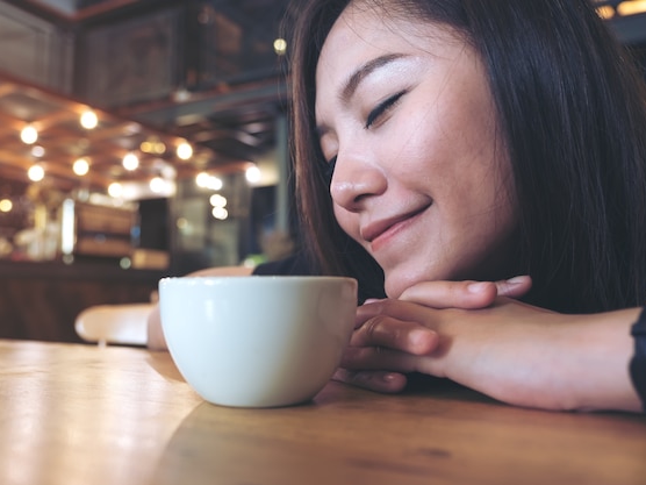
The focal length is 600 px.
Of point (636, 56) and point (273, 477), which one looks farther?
point (636, 56)

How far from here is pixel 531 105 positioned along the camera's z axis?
0.90 m

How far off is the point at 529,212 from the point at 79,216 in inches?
145

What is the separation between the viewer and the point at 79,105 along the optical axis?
15.5 feet

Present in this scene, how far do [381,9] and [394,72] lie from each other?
0.56 feet

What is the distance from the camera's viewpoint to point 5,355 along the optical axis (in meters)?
0.85

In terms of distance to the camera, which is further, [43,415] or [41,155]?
[41,155]

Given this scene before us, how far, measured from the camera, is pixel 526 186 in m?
0.91

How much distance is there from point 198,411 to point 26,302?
3.14 metres

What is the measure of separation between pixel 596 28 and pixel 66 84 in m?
6.53

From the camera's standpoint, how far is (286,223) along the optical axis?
490 cm

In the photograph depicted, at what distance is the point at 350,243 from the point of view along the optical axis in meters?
1.24

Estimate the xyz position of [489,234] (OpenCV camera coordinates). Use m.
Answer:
(0.26, -0.01, 0.92)

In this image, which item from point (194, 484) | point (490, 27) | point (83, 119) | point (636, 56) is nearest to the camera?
point (194, 484)

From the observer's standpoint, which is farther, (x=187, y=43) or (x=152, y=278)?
(x=187, y=43)

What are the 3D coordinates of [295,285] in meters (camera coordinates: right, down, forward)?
(-0.02, 0.03, 0.45)

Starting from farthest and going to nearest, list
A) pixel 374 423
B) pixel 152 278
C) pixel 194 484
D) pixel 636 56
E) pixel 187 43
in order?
pixel 187 43
pixel 152 278
pixel 636 56
pixel 374 423
pixel 194 484

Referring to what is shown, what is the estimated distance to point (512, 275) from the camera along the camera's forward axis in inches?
42.2

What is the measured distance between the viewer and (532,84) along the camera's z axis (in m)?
0.89

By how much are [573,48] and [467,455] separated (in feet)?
2.54

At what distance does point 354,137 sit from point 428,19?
231 mm

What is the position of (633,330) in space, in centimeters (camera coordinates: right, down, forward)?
(23, 7, 45)

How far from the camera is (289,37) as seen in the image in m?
1.22
